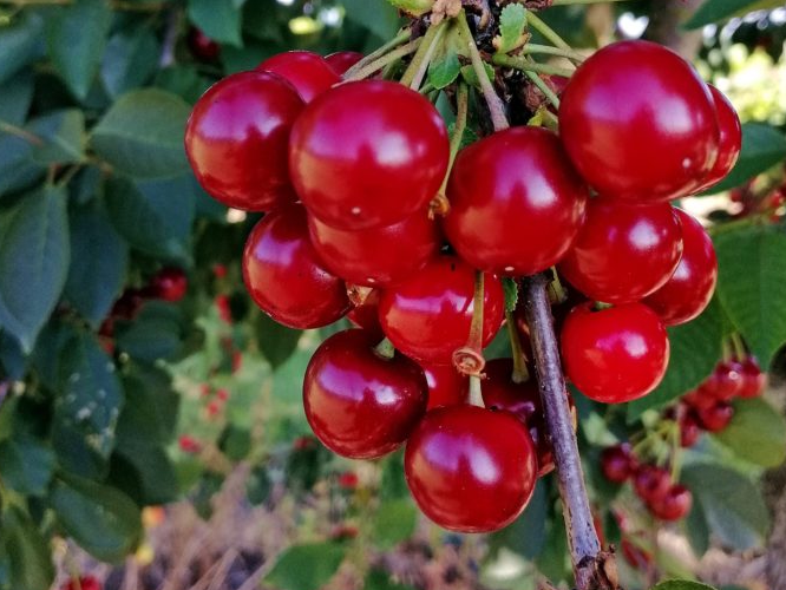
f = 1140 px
Find the true width of the cluster of cherries near <492, 230>. In metres, please. Roughly is fine. Format: JSON
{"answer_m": 0.07}
Compared to 0.05 meters, is the dark red cherry near <367, 153> wider? Format: JSON
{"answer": false}
In terms of depth, which comes first from the camera: the serrated leaf near <767, 287> or the cluster of cherries near <492, 230>? Format: JSON
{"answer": "cluster of cherries"}
I'm curious how wide the red cherry near <639, 122> is. In metres, please. Roughly is fine. Format: JSON
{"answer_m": 0.02}
what is distance between the cluster of cherries near <492, 230> and the serrated leaf near <767, 287>
In metres, please. Roughly is fine. Format: JSON
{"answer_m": 0.15}
